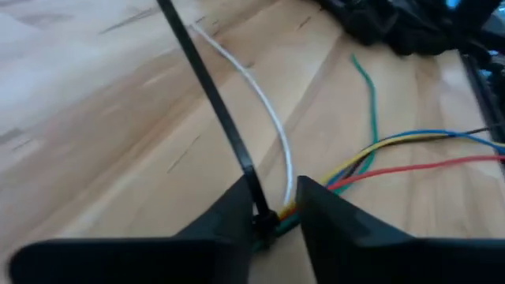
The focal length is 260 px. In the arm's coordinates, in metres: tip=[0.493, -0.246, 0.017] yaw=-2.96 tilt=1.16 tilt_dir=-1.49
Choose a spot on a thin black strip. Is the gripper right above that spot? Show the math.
Thin black strip: at (223, 114)
Where the gripper would land: (269, 206)
Error right in the picture ≈ -0.027 m
Error up in the picture ≈ 0.059 m
Picture right, in the arm's axes = (cos(yaw), sin(yaw)) = (cos(-2.96), sin(-2.96)) = (-0.984, -0.181)
Picture up, in the arm's axes = (-sin(yaw), cos(yaw)) = (0.181, -0.984)
Move = error right × picture right + error up × picture up = -0.027 × (-0.984, -0.181) + 0.059 × (0.181, -0.984) = (0.037, -0.053) m
Target = tip + move = (0.493, -0.246) + (0.037, -0.053) = (0.530, -0.299) m
Length of the move = √(0.037² + (-0.053)²) = 0.065 m
Lined up (within 0.02 m)? 0.065 ≥ 0.02, so no
